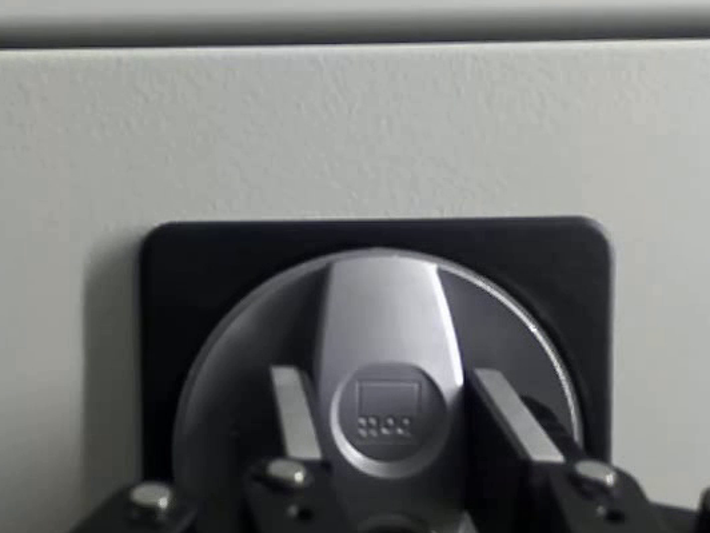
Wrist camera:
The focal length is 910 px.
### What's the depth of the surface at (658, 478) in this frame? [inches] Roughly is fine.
7 in.

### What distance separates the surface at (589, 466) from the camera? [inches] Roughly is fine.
5 in.

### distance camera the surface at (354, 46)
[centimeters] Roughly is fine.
17 cm.

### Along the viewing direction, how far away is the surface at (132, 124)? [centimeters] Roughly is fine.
16 cm.

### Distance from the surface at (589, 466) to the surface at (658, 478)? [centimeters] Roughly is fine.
5 cm.

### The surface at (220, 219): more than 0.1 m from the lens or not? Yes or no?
Yes.

